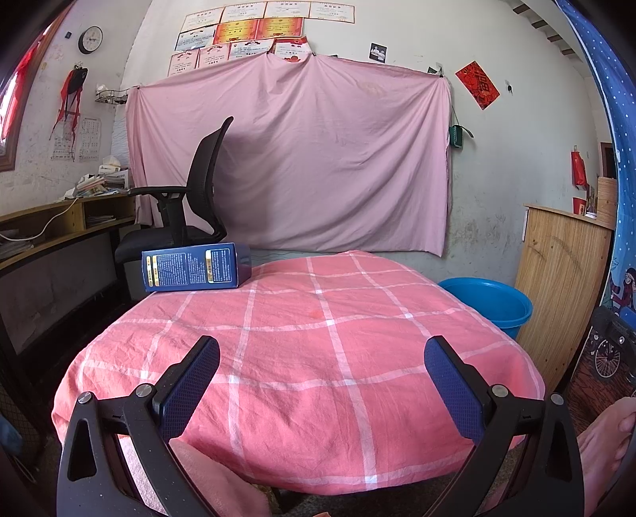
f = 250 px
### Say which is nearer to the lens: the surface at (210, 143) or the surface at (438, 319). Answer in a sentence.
Weighing the surface at (210, 143) against the surface at (438, 319) for camera distance, the nearer is the surface at (438, 319).

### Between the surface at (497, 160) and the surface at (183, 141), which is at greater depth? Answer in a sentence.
For the surface at (497, 160) versus the surface at (183, 141), the deeper object is the surface at (497, 160).

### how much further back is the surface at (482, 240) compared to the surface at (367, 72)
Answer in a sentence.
The distance from the camera to the surface at (482, 240) exceeds that to the surface at (367, 72) by 15.9 inches.

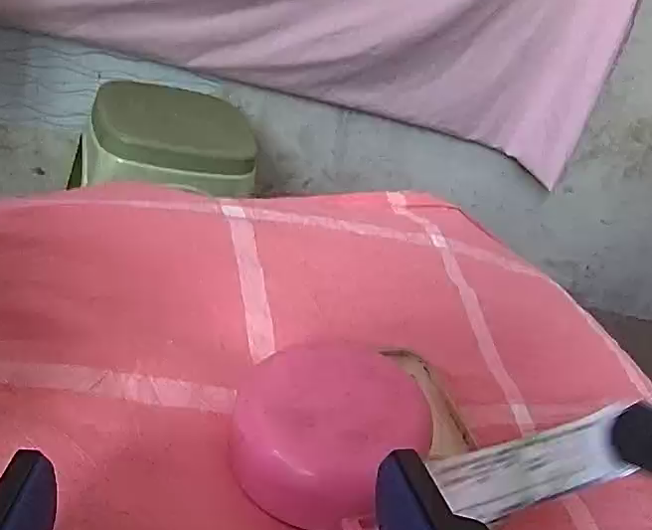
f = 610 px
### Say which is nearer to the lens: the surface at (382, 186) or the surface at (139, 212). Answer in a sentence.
Weighing the surface at (382, 186) against the surface at (139, 212) for camera distance, the nearer is the surface at (139, 212).

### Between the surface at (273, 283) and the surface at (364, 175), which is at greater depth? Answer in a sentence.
For the surface at (273, 283) versus the surface at (364, 175), the deeper object is the surface at (364, 175).

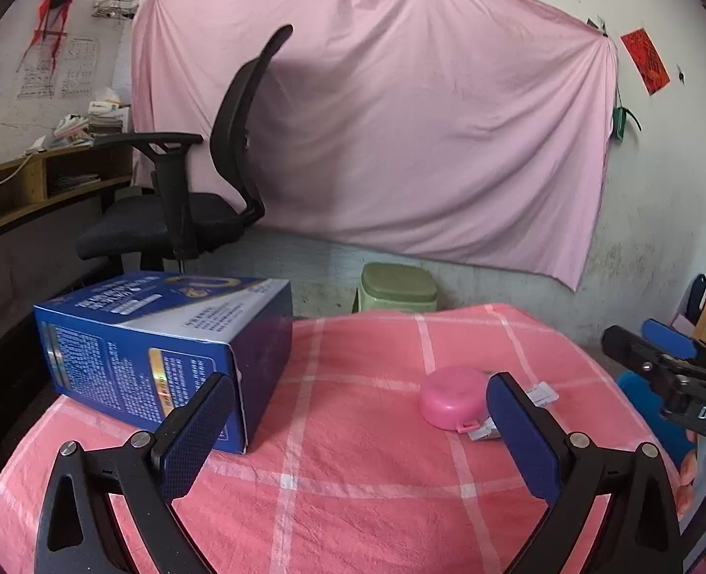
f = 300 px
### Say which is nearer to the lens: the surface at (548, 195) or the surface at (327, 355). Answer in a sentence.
Weighing the surface at (548, 195) against the surface at (327, 355) for camera distance, the nearer is the surface at (327, 355).

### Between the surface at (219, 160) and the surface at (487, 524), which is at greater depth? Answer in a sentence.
For the surface at (219, 160) versus the surface at (487, 524), the deeper object is the surface at (219, 160).

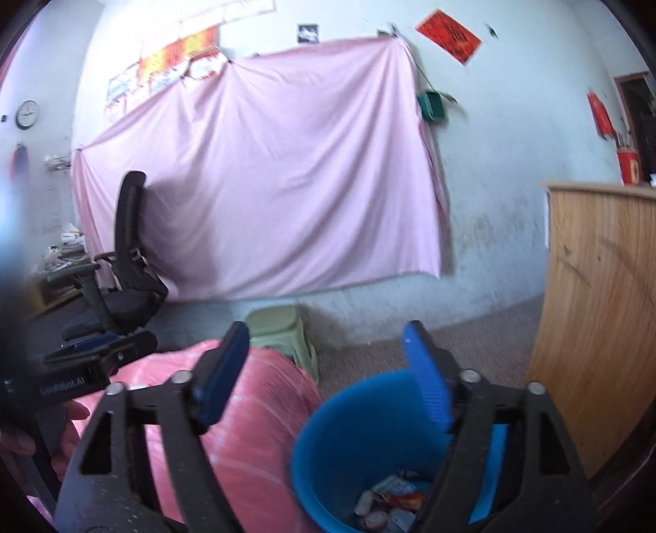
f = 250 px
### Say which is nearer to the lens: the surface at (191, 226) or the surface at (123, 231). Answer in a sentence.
Weighing the surface at (191, 226) against the surface at (123, 231) for camera distance, the nearer is the surface at (123, 231).

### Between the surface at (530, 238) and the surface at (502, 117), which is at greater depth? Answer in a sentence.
For the surface at (530, 238) versus the surface at (502, 117), the deeper object is the surface at (530, 238).

